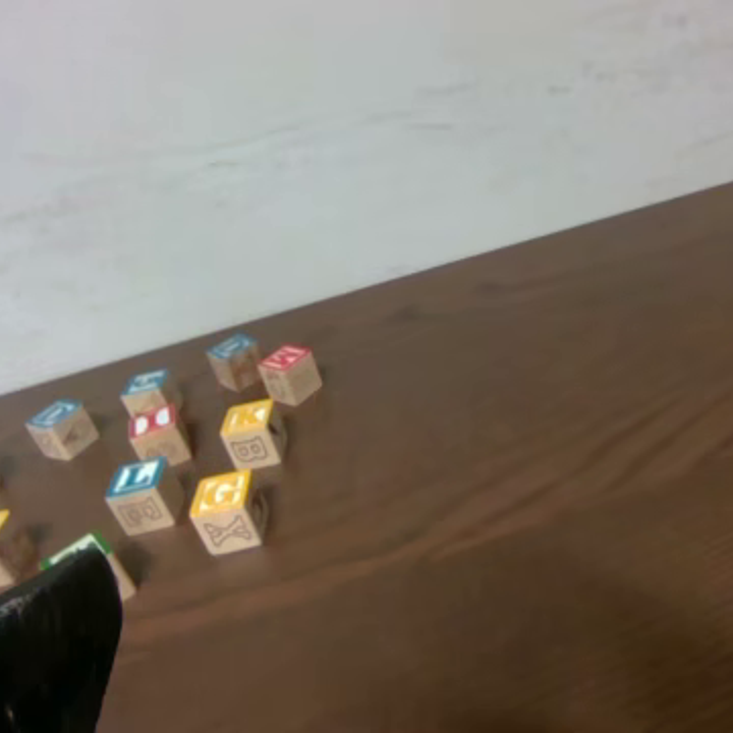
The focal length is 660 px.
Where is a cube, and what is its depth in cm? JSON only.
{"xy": [62, 428], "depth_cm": 46.2}
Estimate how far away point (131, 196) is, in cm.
54.2
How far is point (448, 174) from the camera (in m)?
0.60
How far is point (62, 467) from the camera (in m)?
0.46
